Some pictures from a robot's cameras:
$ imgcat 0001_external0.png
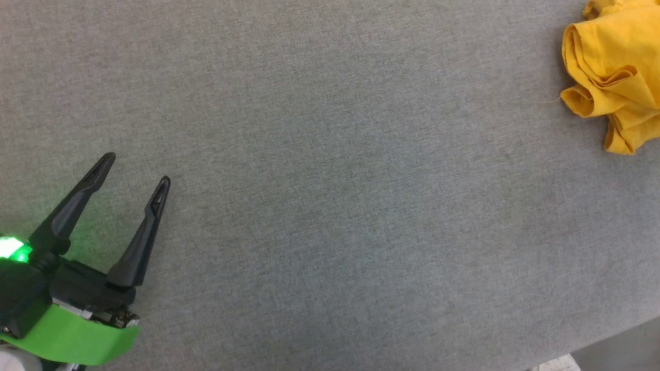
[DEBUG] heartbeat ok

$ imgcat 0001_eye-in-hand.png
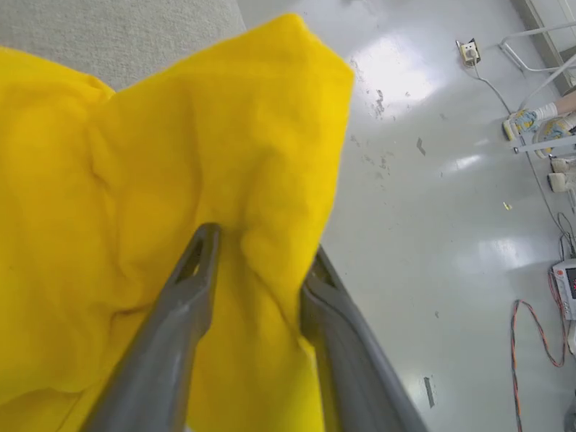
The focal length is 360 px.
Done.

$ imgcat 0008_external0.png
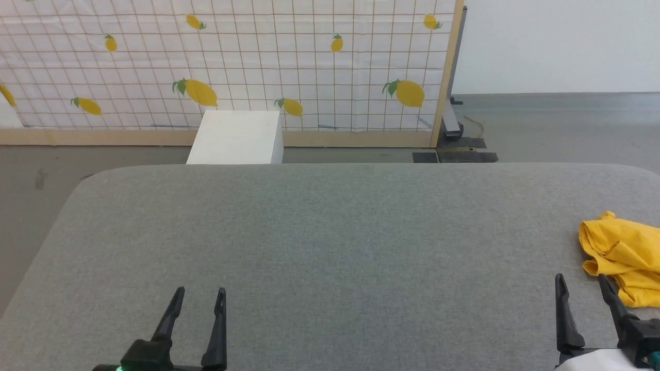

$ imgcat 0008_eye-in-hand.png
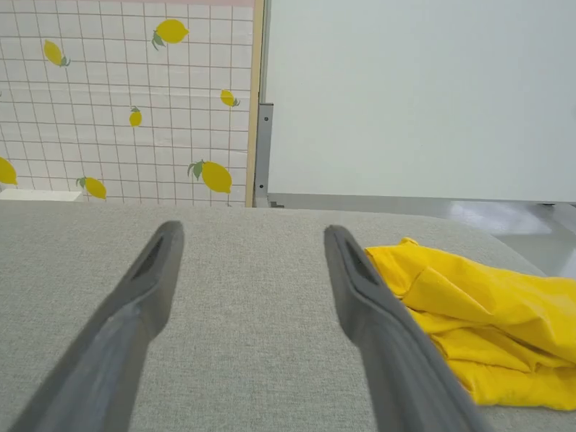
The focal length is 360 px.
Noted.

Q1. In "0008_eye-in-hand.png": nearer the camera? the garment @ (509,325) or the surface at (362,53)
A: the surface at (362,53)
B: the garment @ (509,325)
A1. B

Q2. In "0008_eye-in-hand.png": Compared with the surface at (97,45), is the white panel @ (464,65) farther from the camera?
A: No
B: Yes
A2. B

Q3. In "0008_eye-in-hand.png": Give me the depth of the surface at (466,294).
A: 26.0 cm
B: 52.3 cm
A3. A

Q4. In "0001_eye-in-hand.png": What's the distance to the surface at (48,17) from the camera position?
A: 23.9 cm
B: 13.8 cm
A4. B

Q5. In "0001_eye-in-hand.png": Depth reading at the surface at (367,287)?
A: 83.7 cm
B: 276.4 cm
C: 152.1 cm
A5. A

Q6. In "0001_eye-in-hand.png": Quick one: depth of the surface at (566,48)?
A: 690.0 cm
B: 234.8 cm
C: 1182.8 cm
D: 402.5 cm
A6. B

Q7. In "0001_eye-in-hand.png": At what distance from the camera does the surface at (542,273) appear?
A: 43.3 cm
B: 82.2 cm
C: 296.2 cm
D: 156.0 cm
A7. D

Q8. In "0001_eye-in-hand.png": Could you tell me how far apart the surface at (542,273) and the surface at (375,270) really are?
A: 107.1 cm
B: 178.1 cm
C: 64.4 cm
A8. A

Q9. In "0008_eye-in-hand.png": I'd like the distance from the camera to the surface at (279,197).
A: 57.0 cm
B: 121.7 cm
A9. B

